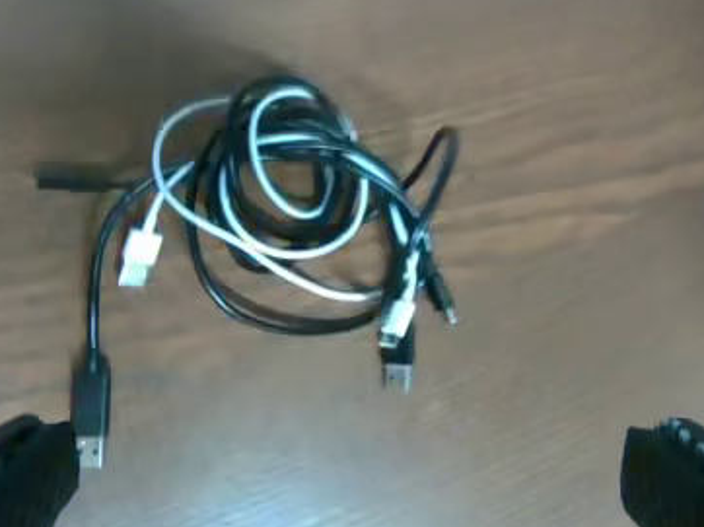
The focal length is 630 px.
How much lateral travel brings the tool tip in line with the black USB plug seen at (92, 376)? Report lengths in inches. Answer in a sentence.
The lateral offset of the black USB plug seen at (92, 376) from the gripper fingertips is 4.4 inches to the left.
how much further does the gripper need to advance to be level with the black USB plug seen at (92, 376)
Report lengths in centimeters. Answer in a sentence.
Looking down the gripper's axis, the fingertips are behind the black USB plug seen at (92, 376) by 14.2 centimeters.
